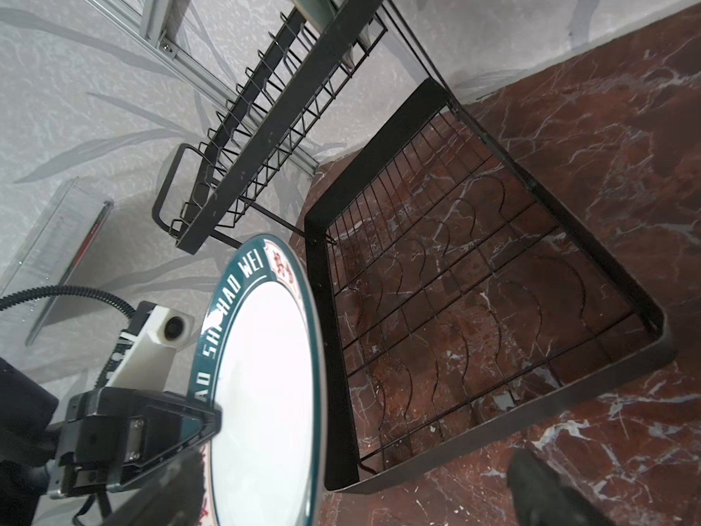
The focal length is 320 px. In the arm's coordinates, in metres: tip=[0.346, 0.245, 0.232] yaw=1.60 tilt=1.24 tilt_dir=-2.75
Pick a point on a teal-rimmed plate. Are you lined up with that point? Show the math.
Teal-rimmed plate: pixel (259, 374)
Where the gripper would land if lowered straight down: (581, 499)
Gap right in the picture ~ -0.105 m
Gap up in the picture ~ 0.056 m
Picture right, in the arm's axes = (cos(yaw), sin(yaw)) = (cos(1.60), sin(1.60)) = (-0.029, 1.000)
Picture up, in the arm's axes = (-sin(yaw), cos(yaw)) = (-1.000, -0.029)
Move = gap right * picture right + gap up * picture up = -0.105 * (-0.029, 1.000) + 0.056 * (-1.000, -0.029) = (-0.053, -0.107) m
New position = tip + move = (0.346, 0.245) + (-0.053, -0.107) = (0.293, 0.138) m
Length of the move = sqrt((-0.053)**2 + (-0.107)**2) = 0.119 m
Lined up (within 0.02 m)? 0.119 >= 0.02, so no
